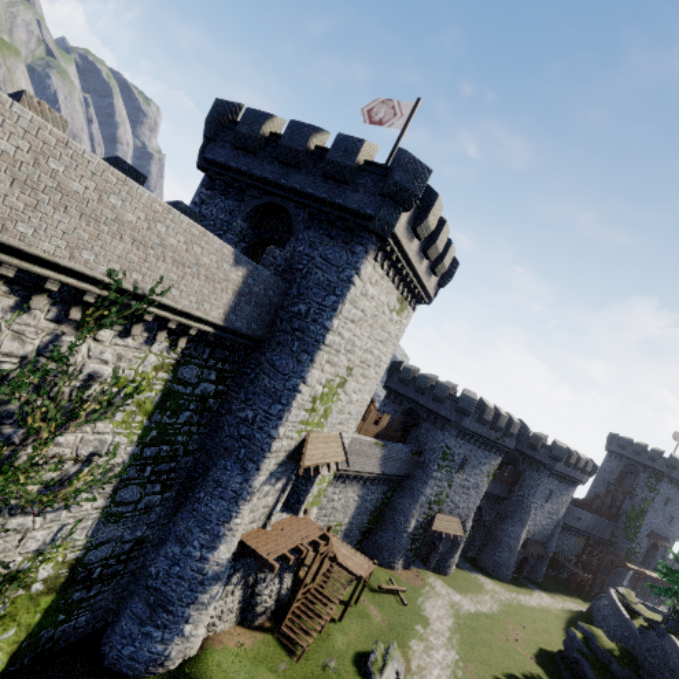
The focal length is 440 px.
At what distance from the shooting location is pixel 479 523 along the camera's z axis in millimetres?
51371

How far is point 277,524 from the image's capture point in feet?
70.3

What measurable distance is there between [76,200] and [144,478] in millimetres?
10729

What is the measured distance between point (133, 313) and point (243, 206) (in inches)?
363

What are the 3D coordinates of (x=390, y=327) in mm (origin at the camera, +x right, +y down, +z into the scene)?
(2810, -659, 23987)

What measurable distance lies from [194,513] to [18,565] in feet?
19.1

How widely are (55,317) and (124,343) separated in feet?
7.55

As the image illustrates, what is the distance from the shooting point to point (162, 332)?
14393mm

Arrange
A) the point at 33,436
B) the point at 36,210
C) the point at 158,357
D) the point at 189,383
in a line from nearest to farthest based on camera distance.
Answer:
the point at 36,210
the point at 33,436
the point at 158,357
the point at 189,383

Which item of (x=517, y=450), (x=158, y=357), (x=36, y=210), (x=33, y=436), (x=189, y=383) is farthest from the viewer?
(x=517, y=450)

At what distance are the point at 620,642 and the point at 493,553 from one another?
14.8 metres

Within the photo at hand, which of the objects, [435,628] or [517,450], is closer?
[435,628]

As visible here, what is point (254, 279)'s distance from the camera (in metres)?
16.6

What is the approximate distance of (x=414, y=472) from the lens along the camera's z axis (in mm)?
39712

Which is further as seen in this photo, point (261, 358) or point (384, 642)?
point (384, 642)

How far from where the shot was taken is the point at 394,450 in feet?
119

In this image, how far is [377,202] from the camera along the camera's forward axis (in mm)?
17628

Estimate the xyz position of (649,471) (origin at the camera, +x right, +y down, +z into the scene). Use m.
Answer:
(48.05, 20.39, 65.92)

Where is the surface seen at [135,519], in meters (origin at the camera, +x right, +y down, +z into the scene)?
(-8.00, 7.07, 17.22)

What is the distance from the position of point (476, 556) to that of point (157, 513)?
46645 mm

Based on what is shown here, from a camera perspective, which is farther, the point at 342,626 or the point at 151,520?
the point at 342,626

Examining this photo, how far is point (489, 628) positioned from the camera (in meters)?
36.1

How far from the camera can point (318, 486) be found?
2497cm
